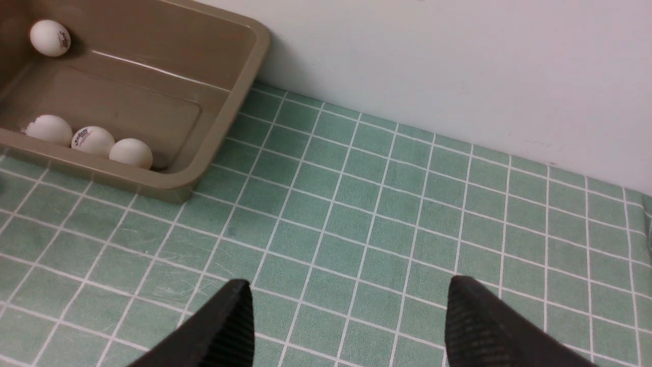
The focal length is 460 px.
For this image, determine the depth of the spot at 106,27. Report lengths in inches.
Relative to the camera, the spot at 106,27 sits at a depth of 21.2in.
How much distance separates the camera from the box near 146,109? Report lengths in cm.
The box near 146,109 sits 53.6cm from the camera.
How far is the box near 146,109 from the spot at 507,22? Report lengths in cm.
As the crow flies, the box near 146,109 to the spot at 507,22 is 40.0cm.
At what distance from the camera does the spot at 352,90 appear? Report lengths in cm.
Relative to the camera, the spot at 352,90 sits at a depth of 56.5cm.
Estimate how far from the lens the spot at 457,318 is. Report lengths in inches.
The camera is separated from the spot at 457,318 by 4.3in.
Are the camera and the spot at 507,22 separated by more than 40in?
No
